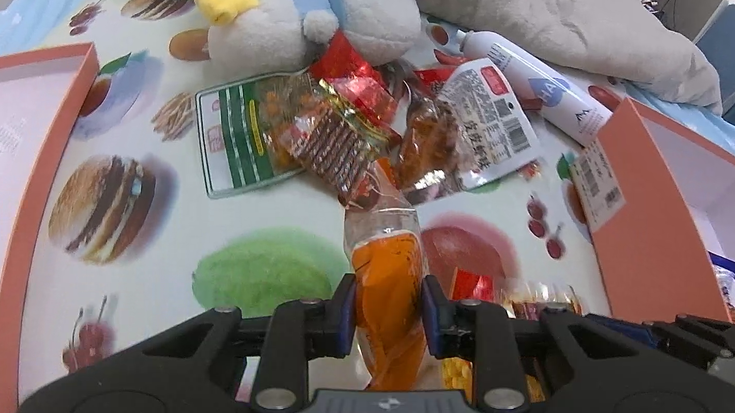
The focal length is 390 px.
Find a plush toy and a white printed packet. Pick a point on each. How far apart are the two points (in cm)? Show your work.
Plush toy: at (272, 27), depth ≈ 28.1 cm
White printed packet: at (499, 141), depth ≈ 35.6 cm
Offset in the image plane ≈ 21.6 cm
Depth offset = 35.6 - 28.1 = 7.5 cm
Straight-line distance = √(offset in the image plane² + depth offset²) = √(21.6² + 7.5²) = 22.9 cm
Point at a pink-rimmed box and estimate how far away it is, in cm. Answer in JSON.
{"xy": [689, 188], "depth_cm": 44.1}
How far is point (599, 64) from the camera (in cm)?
55.1
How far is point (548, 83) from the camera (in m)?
0.42
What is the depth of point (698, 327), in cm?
16.3
